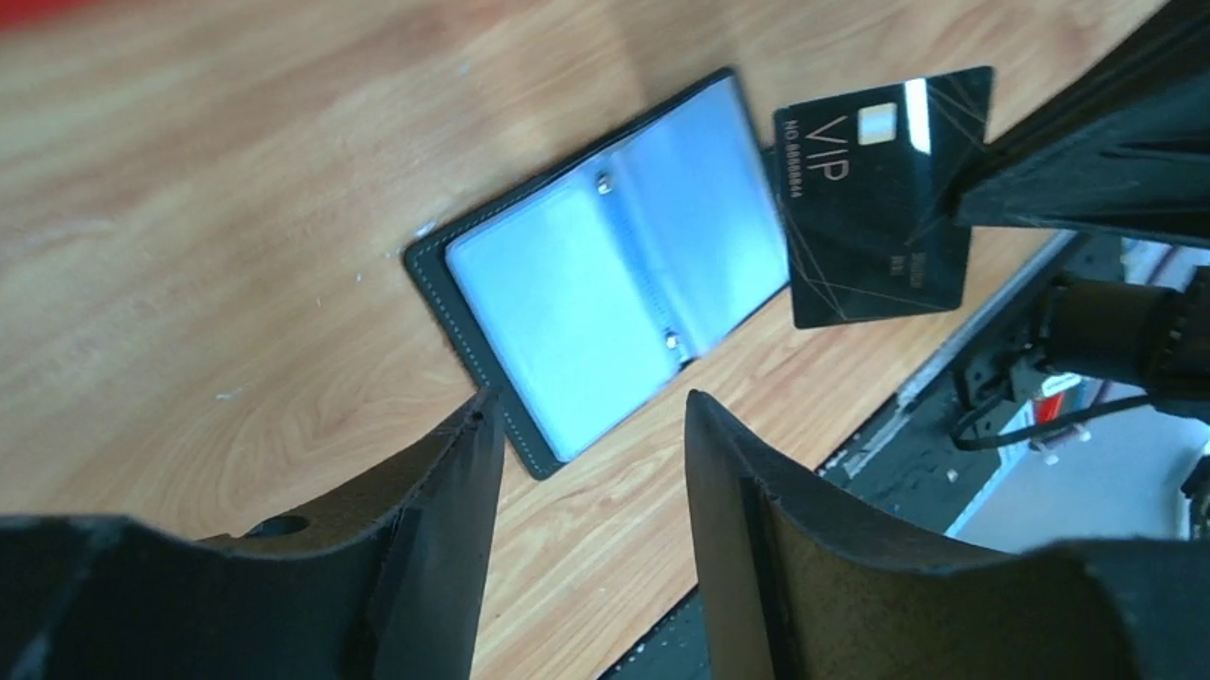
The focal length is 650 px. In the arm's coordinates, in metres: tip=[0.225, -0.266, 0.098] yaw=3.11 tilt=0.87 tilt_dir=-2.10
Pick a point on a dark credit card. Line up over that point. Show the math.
Dark credit card: pixel (875, 146)
Spot straight below the gripper: (466, 340)
Offset right in the picture ≈ 0.079 m
Offset up in the picture ≈ 0.062 m
Picture right, in the arm's axes = (cos(yaw), sin(yaw)) = (cos(3.11), sin(3.11)) = (-1.000, 0.032)
Picture up, in the arm's axes = (-sin(yaw), cos(yaw)) = (-0.032, -1.000)
Move = offset right × picture right + offset up × picture up = 0.079 × (-1.000, 0.032) + 0.062 × (-0.032, -1.000) = (-0.081, -0.059) m
New position = tip + move = (0.225, -0.266) + (-0.081, -0.059) = (0.144, -0.325) m
Distance to move = √((-0.081)² + (-0.059)²) = 0.100 m
Already lined up (within 0.02 m)? 0.100 ≥ 0.02, so no
